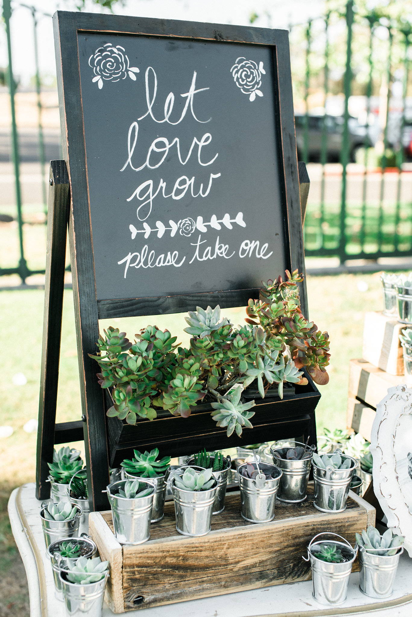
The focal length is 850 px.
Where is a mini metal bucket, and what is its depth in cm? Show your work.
Pixel: (330, 572)
Edge pixels: (329, 604), (331, 533)
Span in the image = √((331 − 329)² + (604 − 533)²) = 71 px
Actual span ≈ 8.5 cm
Depth = focal length × actual span / span in the image = 850 × 8.5 / 71 = 101.8 cm
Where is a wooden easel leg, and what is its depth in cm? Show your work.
Pixel: (53, 318)
Edge pixels: (43, 498), (60, 160)
Span in the image = √((60 − 43)² + (498 − 160)²) = 338 px
Actual span ≈ 47.8 cm
Depth = focal length × actual span / span in the image = 850 × 47.8 / 338 = 120.2 cm
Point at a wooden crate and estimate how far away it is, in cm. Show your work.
Pixel: (217, 551)
Edge pixels: (111, 574), (373, 522)
Span in the image = √((373 − 111)² + (574 − 522)²) = 267 px
Actual span ≈ 32.5 cm
Depth = focal length × actual span / span in the image = 850 × 32.5 / 267 = 103.5 cm
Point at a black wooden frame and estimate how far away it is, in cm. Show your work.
Pixel: (81, 214)
Edge pixels: (92, 507), (193, 26)
Span in the image = √((193 − 92)² + (507 − 26)²) = 491 px
Actual span ≈ 65.2 cm
Depth = focal length × actual span / span in the image = 850 × 65.2 / 491 = 112.9 cm
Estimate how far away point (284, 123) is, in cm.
124.5
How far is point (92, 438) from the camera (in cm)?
109.9
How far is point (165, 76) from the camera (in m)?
1.18
